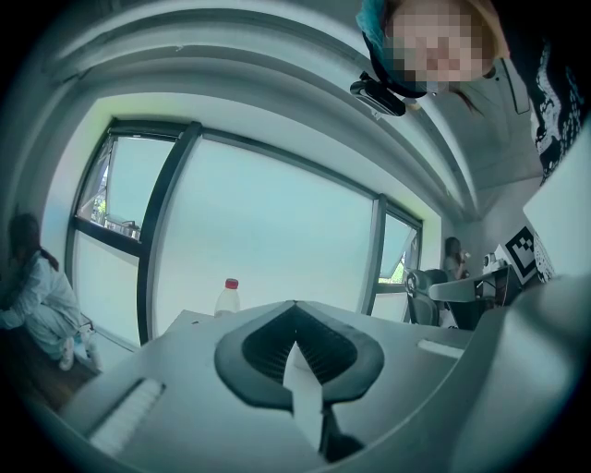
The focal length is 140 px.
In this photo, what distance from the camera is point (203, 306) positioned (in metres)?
0.734

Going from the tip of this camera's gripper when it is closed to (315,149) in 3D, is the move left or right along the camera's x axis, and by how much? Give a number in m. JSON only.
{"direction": "right", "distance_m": 0.122}

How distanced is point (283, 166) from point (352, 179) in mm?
585

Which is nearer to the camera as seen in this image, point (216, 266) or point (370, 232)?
point (216, 266)

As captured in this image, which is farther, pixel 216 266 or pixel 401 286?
pixel 401 286

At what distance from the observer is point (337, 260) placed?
42.72 inches

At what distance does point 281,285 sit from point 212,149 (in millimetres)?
1051

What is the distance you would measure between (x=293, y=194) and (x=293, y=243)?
0.350 meters

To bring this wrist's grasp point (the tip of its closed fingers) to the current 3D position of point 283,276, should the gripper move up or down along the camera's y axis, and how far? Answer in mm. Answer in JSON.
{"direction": "down", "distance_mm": 235}

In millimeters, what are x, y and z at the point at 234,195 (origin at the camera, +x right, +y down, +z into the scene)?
(-395, -251, 835)

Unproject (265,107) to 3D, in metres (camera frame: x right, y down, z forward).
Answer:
(-0.159, -0.669, 0.575)

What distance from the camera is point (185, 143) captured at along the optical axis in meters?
0.646

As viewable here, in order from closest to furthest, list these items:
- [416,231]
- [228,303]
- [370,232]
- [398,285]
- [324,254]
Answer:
1. [228,303]
2. [324,254]
3. [370,232]
4. [398,285]
5. [416,231]

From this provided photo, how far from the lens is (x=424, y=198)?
109.3cm

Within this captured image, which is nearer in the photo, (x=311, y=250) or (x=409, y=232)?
(x=311, y=250)

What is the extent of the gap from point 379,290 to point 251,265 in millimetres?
1230

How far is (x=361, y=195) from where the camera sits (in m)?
1.208

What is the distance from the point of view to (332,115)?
2.346 feet

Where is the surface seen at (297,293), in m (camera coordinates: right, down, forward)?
(0.015, 0.424, 0.957)

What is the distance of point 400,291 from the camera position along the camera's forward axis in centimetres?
139.7

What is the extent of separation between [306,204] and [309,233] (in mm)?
213

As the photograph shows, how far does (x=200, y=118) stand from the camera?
2.065ft

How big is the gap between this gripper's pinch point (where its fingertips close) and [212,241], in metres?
0.846

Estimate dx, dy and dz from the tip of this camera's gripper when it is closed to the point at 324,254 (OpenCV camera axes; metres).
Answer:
(0.212, 0.100, 0.935)

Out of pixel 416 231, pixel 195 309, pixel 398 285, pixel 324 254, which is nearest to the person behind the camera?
pixel 195 309

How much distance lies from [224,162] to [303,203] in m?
0.620

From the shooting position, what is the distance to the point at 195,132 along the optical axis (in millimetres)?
669
